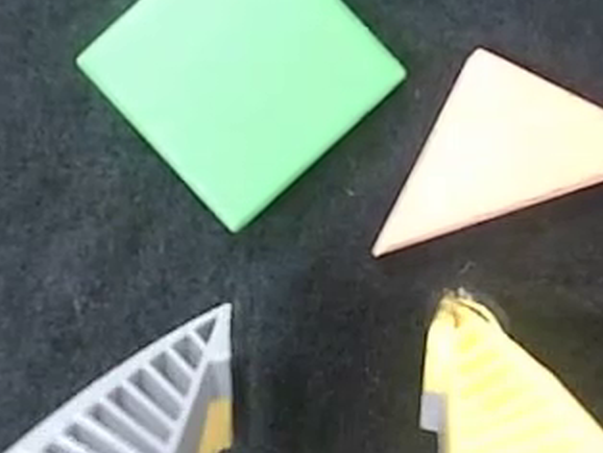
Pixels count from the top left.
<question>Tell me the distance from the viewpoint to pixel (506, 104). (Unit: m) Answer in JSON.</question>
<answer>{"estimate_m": 0.130}</answer>
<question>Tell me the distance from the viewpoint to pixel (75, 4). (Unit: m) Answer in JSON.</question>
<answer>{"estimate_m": 0.136}</answer>
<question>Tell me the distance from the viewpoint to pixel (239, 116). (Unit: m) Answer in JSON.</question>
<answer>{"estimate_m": 0.128}</answer>
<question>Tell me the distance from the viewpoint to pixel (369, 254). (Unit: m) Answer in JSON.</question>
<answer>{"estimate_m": 0.139}</answer>
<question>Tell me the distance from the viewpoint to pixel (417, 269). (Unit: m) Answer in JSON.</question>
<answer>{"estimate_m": 0.139}</answer>
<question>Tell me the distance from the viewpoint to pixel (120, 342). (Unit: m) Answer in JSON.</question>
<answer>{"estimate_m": 0.139}</answer>
